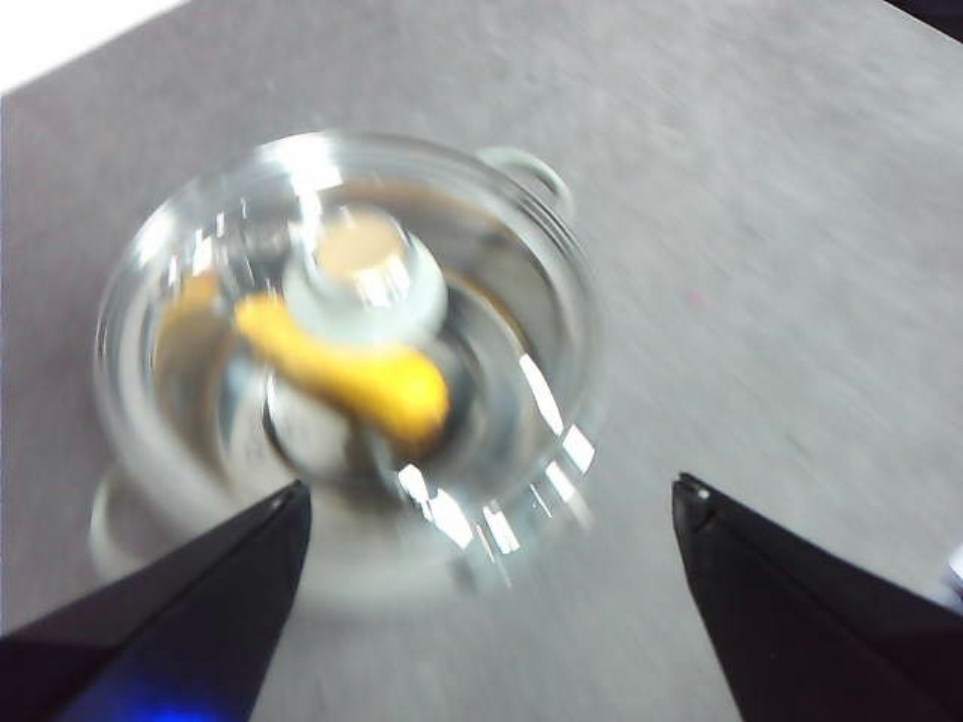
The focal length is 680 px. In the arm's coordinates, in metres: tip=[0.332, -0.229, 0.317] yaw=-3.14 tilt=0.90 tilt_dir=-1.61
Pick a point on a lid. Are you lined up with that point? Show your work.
Lid: pixel (513, 301)
Spot straight below the gripper: (463, 680)
Error right in the picture ≈ 0.025 m
Error up in the picture ≈ 0.204 m
Picture right, in the arm's axes = (cos(yaw), sin(yaw)) = (cos(-3.14), sin(-3.14)) = (-1.000, -0.002)
Picture up, in the arm's axes = (-sin(yaw), cos(yaw)) = (0.002, -1.000)
Move = error right × picture right + error up × picture up = 0.025 × (-1.000, -0.002) + 0.204 × (0.002, -1.000) = (-0.025, -0.204) m
New position = tip + move = (0.332, -0.229) + (-0.025, -0.204) = (0.307, -0.433) m
Distance to move = √((-0.025)² + (-0.204)²) = 0.206 m
Lined up (within 0.02 m)? 0.206 ≥ 0.02, so no
